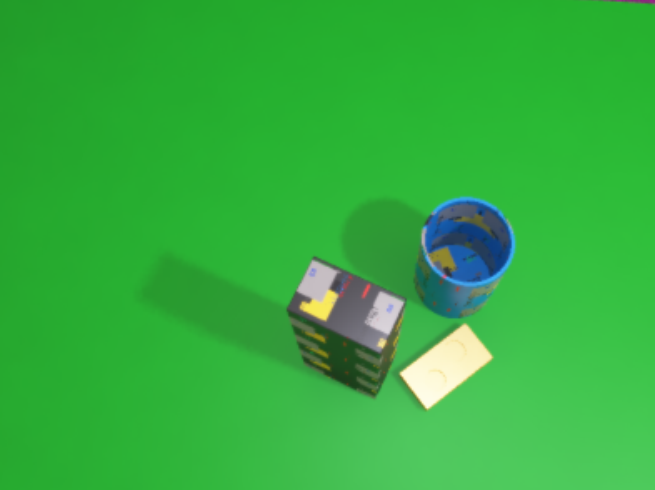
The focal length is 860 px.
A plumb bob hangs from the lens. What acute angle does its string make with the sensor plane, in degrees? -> 72
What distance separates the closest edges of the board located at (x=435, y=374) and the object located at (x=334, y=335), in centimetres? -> 1.2
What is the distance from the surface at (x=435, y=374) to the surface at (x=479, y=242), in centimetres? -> 15.2
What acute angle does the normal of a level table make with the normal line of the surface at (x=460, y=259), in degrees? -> 0
